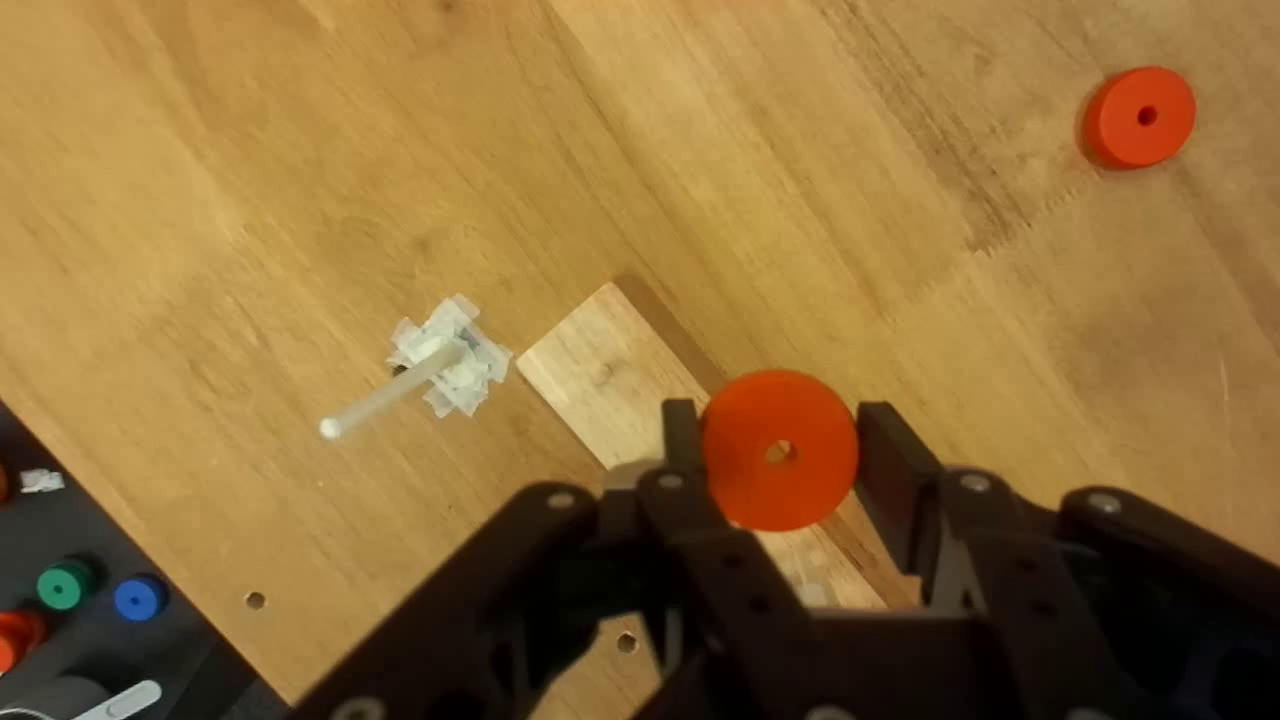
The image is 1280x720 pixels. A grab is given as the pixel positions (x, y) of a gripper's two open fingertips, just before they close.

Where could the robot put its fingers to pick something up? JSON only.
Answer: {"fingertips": [[370, 358], [403, 435]]}

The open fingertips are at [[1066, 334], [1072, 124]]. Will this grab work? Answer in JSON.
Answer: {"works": false, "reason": "finger_hits_object"}

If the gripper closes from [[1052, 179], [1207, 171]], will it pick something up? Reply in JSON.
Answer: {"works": false, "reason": "slips"}

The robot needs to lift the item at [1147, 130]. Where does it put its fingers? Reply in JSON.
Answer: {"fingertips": [[1126, 43], [1137, 197]]}

